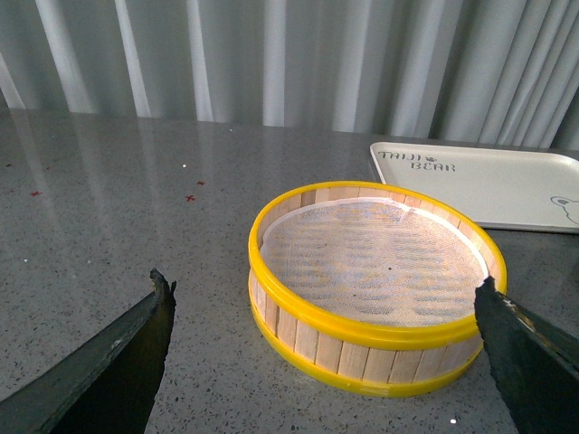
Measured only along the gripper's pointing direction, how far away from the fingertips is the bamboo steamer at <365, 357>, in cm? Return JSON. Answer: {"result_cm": 8.8}
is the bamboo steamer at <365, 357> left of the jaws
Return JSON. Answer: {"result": false}
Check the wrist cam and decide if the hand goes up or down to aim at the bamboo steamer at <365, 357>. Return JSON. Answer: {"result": "down"}
